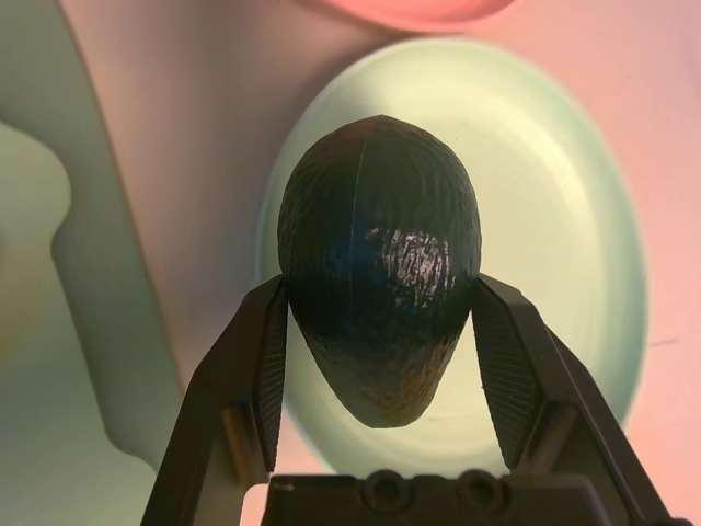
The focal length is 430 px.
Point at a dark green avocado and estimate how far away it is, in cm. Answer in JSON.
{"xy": [381, 269], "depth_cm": 9.7}
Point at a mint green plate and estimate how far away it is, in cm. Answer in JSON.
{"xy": [548, 220], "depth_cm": 21.3}
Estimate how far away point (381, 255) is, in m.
0.10
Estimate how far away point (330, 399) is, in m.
0.17
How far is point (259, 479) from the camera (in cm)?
8.9
